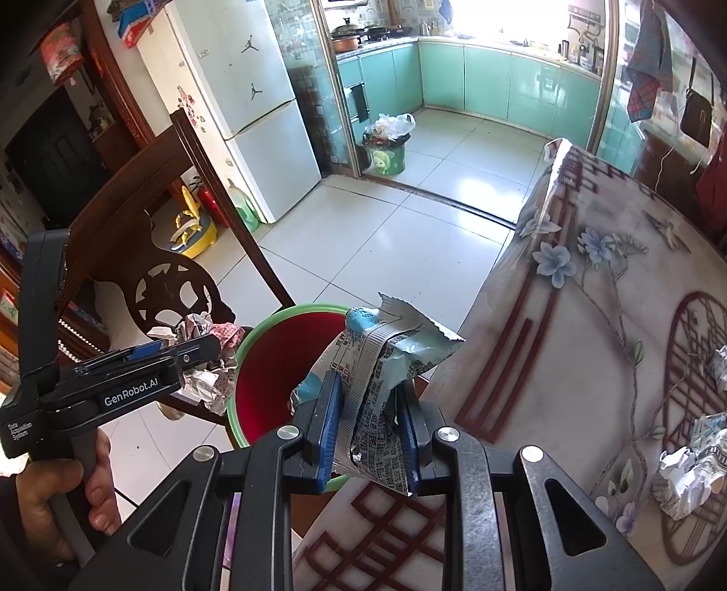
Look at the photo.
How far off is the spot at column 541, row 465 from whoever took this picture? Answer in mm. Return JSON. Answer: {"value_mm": 57}
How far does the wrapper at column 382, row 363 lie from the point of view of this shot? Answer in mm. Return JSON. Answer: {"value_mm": 102}
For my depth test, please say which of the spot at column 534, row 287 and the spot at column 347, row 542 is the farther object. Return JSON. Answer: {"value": "spot at column 534, row 287"}
